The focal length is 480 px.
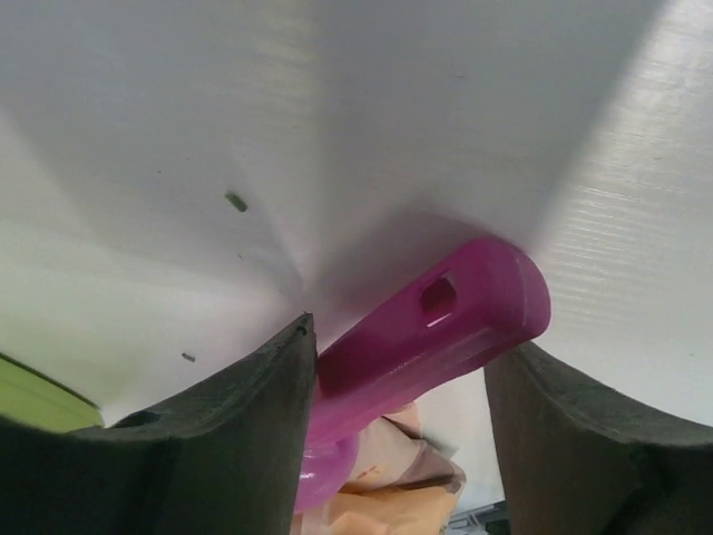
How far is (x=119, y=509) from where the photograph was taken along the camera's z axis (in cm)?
5.3

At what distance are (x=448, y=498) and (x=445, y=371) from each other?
8.02 inches

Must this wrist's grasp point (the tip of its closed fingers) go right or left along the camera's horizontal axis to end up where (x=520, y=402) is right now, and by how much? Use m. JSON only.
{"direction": "right", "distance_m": 0.021}

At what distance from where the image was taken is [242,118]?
0.313 feet

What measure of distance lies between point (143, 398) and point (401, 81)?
0.32 metres

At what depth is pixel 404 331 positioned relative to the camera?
121 millimetres

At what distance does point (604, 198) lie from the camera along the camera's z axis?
9.2 cm

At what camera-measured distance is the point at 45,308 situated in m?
0.21

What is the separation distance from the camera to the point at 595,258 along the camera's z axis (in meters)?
0.11

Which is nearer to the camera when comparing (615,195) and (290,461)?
(615,195)

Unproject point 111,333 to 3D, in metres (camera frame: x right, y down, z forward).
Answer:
(-0.109, 0.030, 0.228)

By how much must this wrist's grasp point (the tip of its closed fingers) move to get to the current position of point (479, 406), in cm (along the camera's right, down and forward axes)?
(4.3, 4.7, 6.9)

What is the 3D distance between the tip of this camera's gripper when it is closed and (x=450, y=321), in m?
0.04

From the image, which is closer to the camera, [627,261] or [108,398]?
[627,261]

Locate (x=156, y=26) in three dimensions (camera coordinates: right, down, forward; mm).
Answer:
(-32, -40, 82)

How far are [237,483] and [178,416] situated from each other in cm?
1.4

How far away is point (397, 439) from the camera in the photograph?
0.805 ft

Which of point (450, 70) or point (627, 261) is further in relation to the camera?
point (627, 261)

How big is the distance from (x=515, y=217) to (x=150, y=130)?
7.9 centimetres

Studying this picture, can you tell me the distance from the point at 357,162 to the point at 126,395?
0.988ft

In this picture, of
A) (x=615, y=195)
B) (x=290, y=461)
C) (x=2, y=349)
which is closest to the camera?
(x=615, y=195)

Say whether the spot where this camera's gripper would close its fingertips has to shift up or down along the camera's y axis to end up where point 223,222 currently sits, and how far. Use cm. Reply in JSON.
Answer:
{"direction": "up", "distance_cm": 2.9}

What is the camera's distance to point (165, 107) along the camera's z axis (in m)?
0.10

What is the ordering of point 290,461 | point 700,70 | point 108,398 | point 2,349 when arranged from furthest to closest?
point 108,398 > point 2,349 > point 290,461 > point 700,70

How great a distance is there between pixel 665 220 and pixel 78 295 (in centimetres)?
20.0

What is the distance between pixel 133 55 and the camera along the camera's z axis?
8.8 cm

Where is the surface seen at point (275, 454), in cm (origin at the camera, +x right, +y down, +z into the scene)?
(-1.6, 3.8, 10.1)
